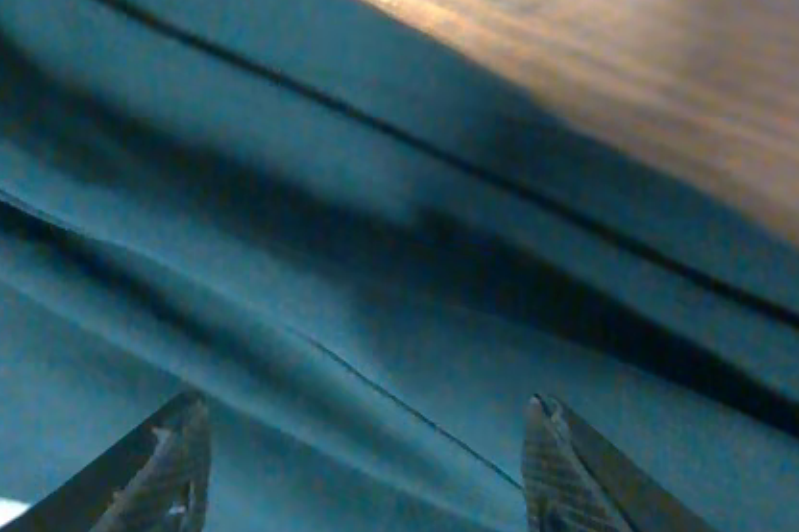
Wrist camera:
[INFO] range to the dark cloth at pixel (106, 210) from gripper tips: 12.7 centimetres
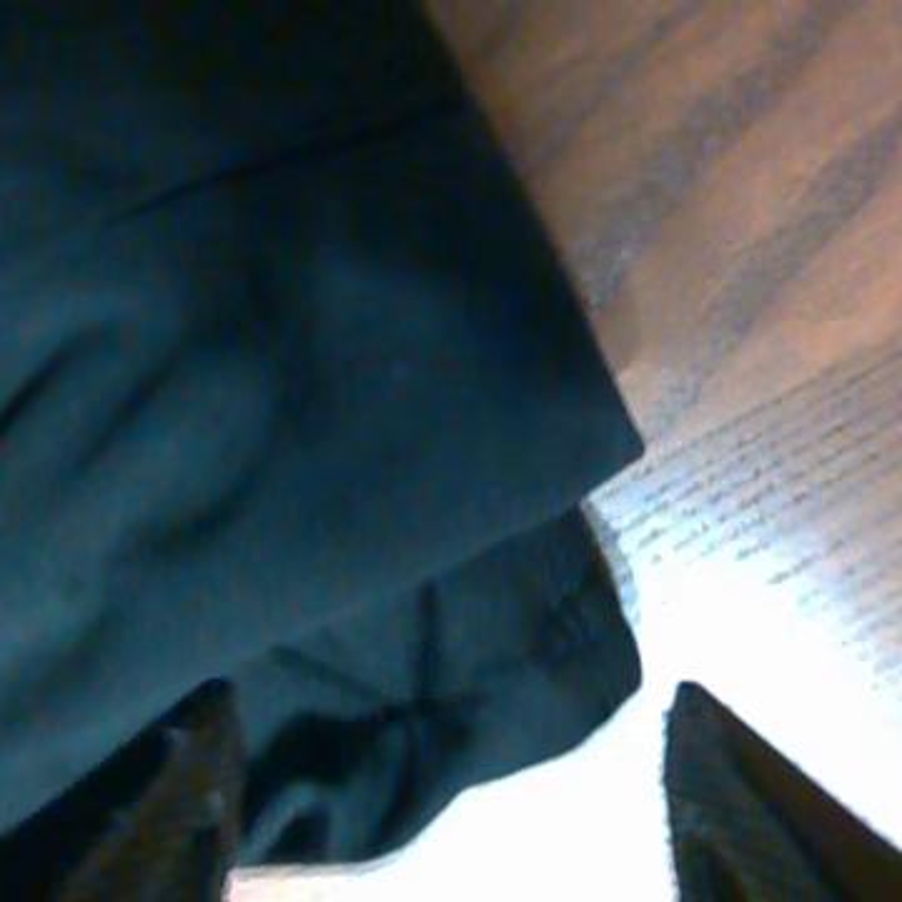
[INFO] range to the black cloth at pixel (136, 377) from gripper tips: 8.1 centimetres
